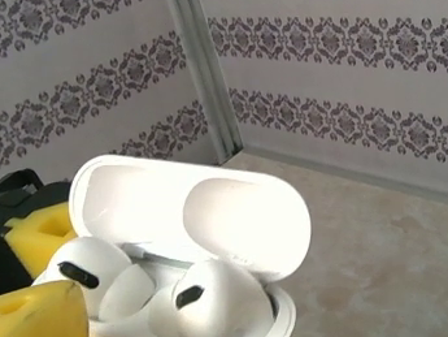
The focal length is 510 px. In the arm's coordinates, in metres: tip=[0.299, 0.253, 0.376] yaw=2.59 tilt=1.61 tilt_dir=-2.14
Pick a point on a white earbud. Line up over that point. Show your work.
White earbud: at (224, 306)
Going straight down, the gripper lands at: (291, 330)
Gap right in the image: about -0.011 m
Gap up in the image: about -0.001 m
Image right, in the arm's axes = (cos(yaw), sin(yaw)) = (cos(2.59), sin(2.59)) = (-0.852, 0.524)
Image up, in the arm's axes = (-sin(yaw), cos(yaw)) = (-0.524, -0.852)
Move = gap right * image right + gap up * image up = -0.011 * (-0.852, 0.524) + (-0.001) * (-0.524, -0.852) = (0.010, -0.005) m
New position = tip + move = (0.299, 0.253) + (0.010, -0.005) = (0.309, 0.248) m
Distance to move = sqrt(0.010^2 + (-0.005)^2) = 0.011 m
Already lined up (within 0.02 m)? 0.011 < 0.02, so yes
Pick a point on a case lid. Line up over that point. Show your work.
Case lid: at (186, 212)
Going straight down, the gripper lands at: (291, 330)
Gap right in the image: about -0.019 m
Gap up in the image: about 0.022 m
Image right, in the arm's axes = (cos(yaw), sin(yaw)) = (cos(2.59), sin(2.59)) = (-0.852, 0.524)
Image up, in the arm's axes = (-sin(yaw), cos(yaw)) = (-0.524, -0.852)
Move = gap right * image right + gap up * image up = -0.019 * (-0.852, 0.524) + 0.022 * (-0.524, -0.852) = (0.005, -0.029) m
New position = tip + move = (0.299, 0.253) + (0.005, -0.029) = (0.304, 0.224) m
Distance to move = sqrt(0.005^2 + (-0.029)^2) = 0.029 m
Already lined up (within 0.02 m)? 0.029 >= 0.02, so no
